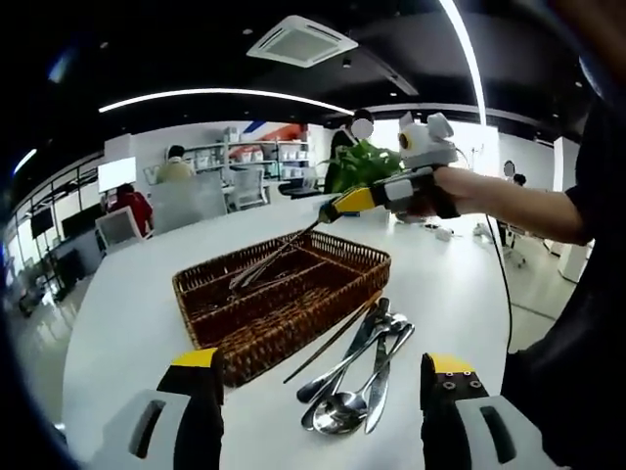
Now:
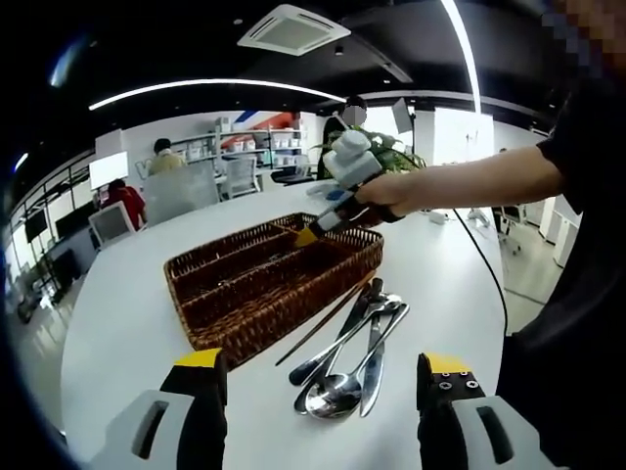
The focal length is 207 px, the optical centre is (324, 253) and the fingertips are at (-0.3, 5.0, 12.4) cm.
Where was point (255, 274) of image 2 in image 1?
[264, 292]
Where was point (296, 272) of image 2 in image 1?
[305, 291]
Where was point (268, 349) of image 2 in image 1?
[276, 366]
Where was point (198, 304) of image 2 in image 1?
[207, 320]
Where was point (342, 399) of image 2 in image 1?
[349, 418]
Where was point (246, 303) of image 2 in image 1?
[255, 320]
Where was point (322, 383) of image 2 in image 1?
[329, 401]
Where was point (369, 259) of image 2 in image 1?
[376, 280]
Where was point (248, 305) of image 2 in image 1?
[257, 322]
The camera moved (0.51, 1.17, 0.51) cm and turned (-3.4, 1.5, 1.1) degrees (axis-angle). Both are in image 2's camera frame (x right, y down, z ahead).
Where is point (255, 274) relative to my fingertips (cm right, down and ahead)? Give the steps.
Match in image 1: (264, 292)
Lens distortion: small
With the camera's turn undone = (264, 292) rotated by (3.4, -1.5, -1.1) degrees = (259, 281)
Disparity in y = 281 - 274 = 7 px, too small to triangulate
Estimated depth ≈ 28.0 cm
Right of the camera ≈ -9.7 cm
Down from the camera ≈ 3.0 cm
From the fingertips = (right, down, depth) - fingertips = (-9.7, 3.0, 28.0) - (-0.3, 5.0, 12.4) = (-9.4, -2.0, 15.6) cm
If I closed now, would that point be between the fingertips? no
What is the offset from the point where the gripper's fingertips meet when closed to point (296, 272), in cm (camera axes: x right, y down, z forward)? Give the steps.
Match in image 1: (305, 291)
Lens distortion: small
With the camera's turn undone = (305, 291) rotated by (3.4, -1.5, -1.1) degrees = (300, 279)
Disparity in y = 279 - 272 = 7 px, too small to triangulate
Estimated depth ≈ 33.9 cm
Right of the camera = (x - centre x) · depth / focal length = (296 - 324) · 33.9 / 207 = -4.6 cm
Down from the camera = (y - centre y) · depth / focal length = (272 - 253) · 33.9 / 207 = 3.1 cm
From the fingertips = (right, down, depth) - fingertips = (-4.6, 3.1, 33.9) - (-0.3, 5.0, 12.4) = (-4.3, -1.9, 21.5) cm
If I closed now, would that point be between the fingertips? no
